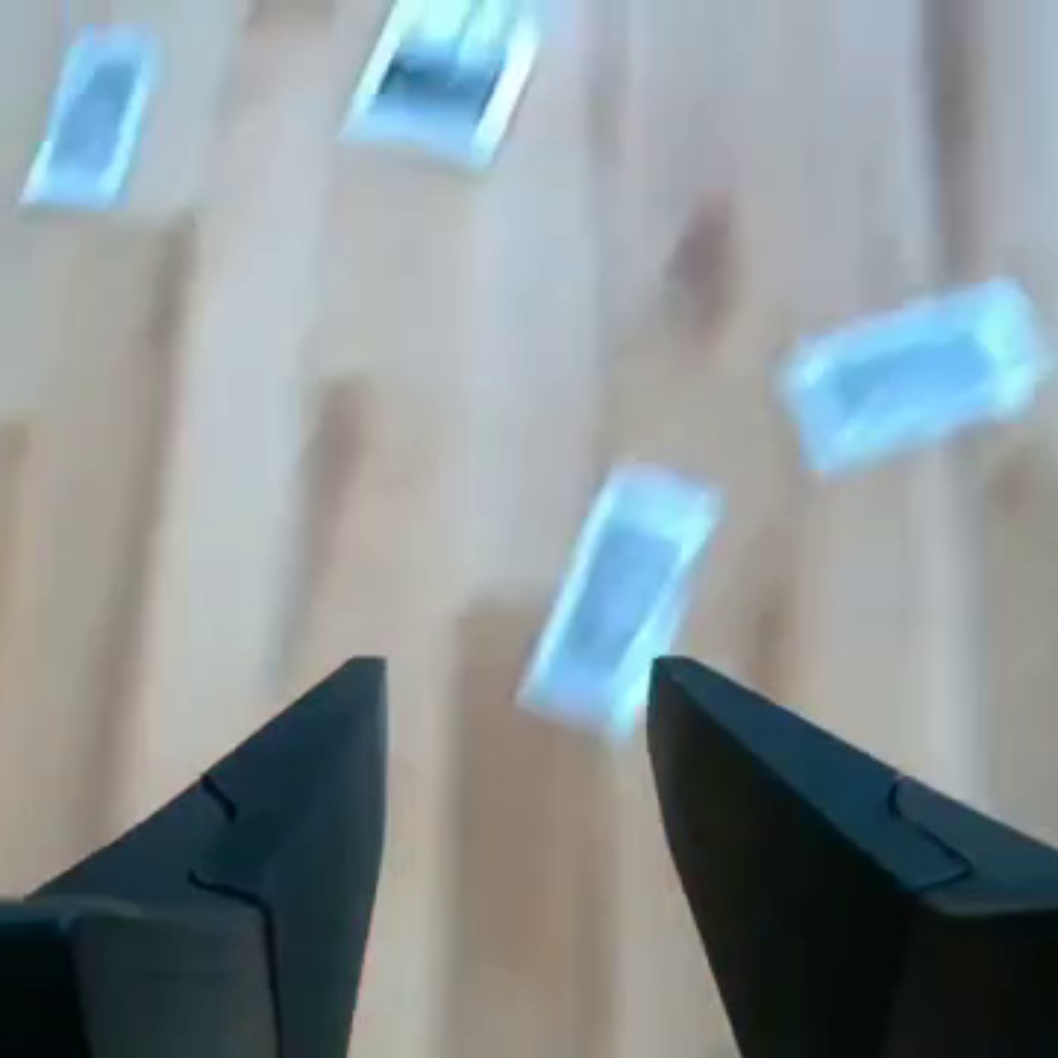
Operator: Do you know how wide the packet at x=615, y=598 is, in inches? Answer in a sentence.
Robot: In reality, the packet at x=615, y=598 is 1.3 in wide.
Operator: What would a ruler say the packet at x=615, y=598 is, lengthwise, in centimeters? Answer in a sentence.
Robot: A ruler laid along the packet at x=615, y=598 would read about 7.3 cm.
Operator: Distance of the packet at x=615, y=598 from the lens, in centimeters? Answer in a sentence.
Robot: From the viewpoint of this photo, the packet at x=615, y=598 is 25.2 cm away.
